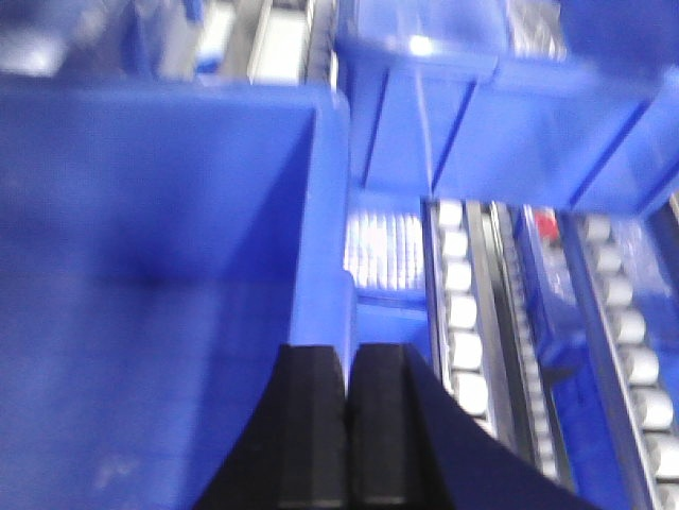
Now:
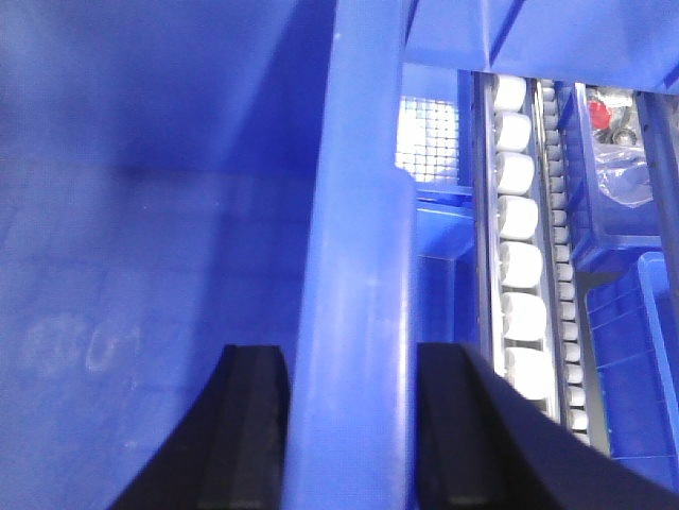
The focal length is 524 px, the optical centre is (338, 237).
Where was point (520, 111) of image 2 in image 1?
[460, 226]
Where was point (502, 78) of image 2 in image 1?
[443, 201]
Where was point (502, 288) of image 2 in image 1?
[451, 369]
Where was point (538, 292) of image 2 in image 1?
[481, 373]
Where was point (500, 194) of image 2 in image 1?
[446, 293]
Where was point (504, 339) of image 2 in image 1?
hidden
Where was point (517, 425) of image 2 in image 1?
on the gripper
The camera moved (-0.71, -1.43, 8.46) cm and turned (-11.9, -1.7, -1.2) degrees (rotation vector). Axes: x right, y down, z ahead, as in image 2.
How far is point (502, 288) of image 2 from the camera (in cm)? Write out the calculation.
Match in image 1: (451, 369)
Lens distortion: small
Corrected for the turn = (451, 369) rotated by (11.9, 1.7, 1.2) degrees = (462, 260)
Parallax in x = 462 - 502 = -40 px
Pixels from centre = 462 - 338 = 124 px
Depth = (focal length * move right - pixels from centre * move ahead) / parallax = (524 * (-0.71) - 124 * 8.46) / (-40) = (-372.04 - 1049.04) / (-40) = -1421.08 / (-40) = 35.5 cm
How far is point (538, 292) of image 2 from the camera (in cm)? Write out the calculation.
Match in image 1: (481, 373)
Lens distortion: small
Corrected for the turn = (481, 373) rotated by (11.9, 1.7, 1.2) degrees = (491, 265)
Parallax in x = 491 - 538 = -47 px
Pixels from centre = 491 - 338 = 153 px
Depth = (focal length * move right - pixels from centre * move ahead) / parallax = (524 * (-0.71) - 153 * 8.46) / (-47) = (-372.04 - 1294.38) / (-47) = -1666.42 / (-47) = 35.5 cm
